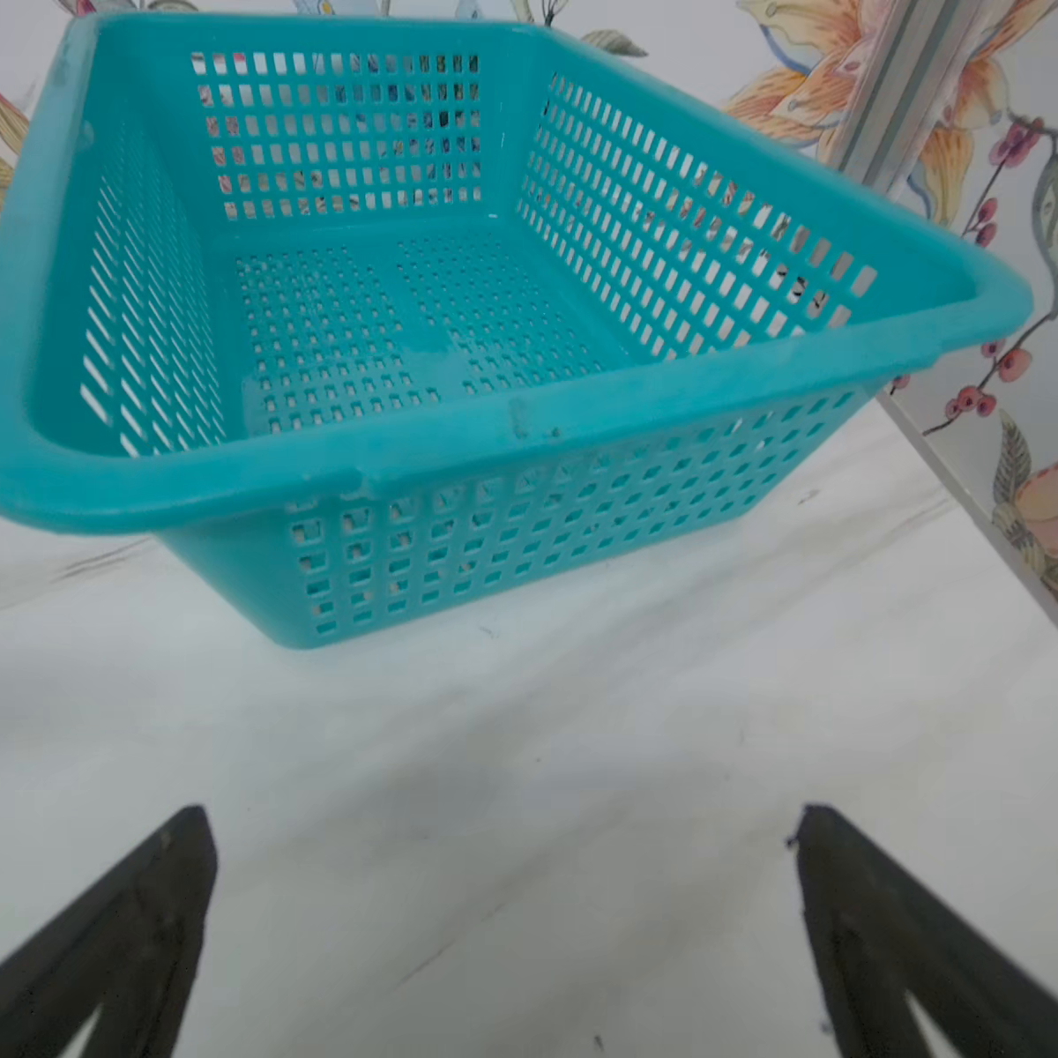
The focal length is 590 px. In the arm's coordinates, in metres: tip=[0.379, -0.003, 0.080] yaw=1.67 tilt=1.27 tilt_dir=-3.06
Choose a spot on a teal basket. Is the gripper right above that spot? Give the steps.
Teal basket: at (420, 317)
Spot straight below the gripper: (481, 951)
Error right in the picture ≈ -0.045 m
Error up in the picture ≈ 0.264 m
Picture right, in the arm's axes = (cos(yaw), sin(yaw)) = (cos(1.67), sin(1.67)) = (-0.099, 0.995)
Picture up, in the arm's axes = (-sin(yaw), cos(yaw)) = (-0.995, -0.099)
Move = error right * picture right + error up * picture up = -0.045 * (-0.099, 0.995) + 0.264 * (-0.995, -0.099) = (-0.258, -0.071) m
Goal = tip + move = (0.379, -0.003) + (-0.258, -0.071) = (0.121, -0.074) m
Distance to move = sqrt((-0.258)^2 + (-0.071)^2) = 0.268 m
Lined up (within 0.02 m)? 0.268 >= 0.02, so no
